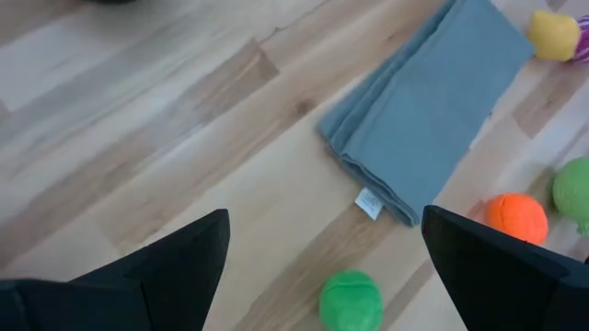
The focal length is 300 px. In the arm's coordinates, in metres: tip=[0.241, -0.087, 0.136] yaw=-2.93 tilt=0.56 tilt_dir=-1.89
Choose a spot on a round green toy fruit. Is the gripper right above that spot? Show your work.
Round green toy fruit: pixel (571, 180)
Going straight down, the gripper lands at: (256, 213)
Gap right in the image ≈ 0.319 m
Gap up in the image ≈ 0.032 m
Image right, in the arm's axes = (cos(yaw), sin(yaw)) = (cos(-2.93), sin(-2.93)) = (-0.978, -0.210)
Image up, in the arm's axes = (-sin(yaw), cos(yaw)) = (0.210, -0.978)
Move = gap right × image right + gap up × image up = 0.319 × (-0.978, -0.210) + 0.032 × (0.210, -0.978) = (-0.305, -0.098) m
Target = tip + move = (0.241, -0.087) + (-0.305, -0.098) = (-0.064, -0.185) m
Length of the move = √((-0.305)² + (-0.098)²) = 0.320 m
Lined up (within 0.02 m)? 0.320 ≥ 0.02, so no
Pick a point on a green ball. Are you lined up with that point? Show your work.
Green ball: pixel (351, 302)
Going straight down, the gripper lands at: (256, 213)
Gap right in the image ≈ 0.063 m
Gap up in the image ≈ -0.065 m
Image right, in the arm's axes = (cos(yaw), sin(yaw)) = (cos(-2.93), sin(-2.93)) = (-0.978, -0.210)
Image up, in the arm's axes = (-sin(yaw), cos(yaw)) = (0.210, -0.978)
Move = gap right × image right + gap up × image up = 0.063 × (-0.978, -0.210) + (-0.065) × (0.210, -0.978) = (-0.075, 0.050) m
Target = tip + move = (0.241, -0.087) + (-0.075, 0.050) = (0.166, -0.037) m
Length of the move = √((-0.075)² + 0.050²) = 0.090 m
Lined up (within 0.02 m)? 0.090 ≥ 0.02, so no
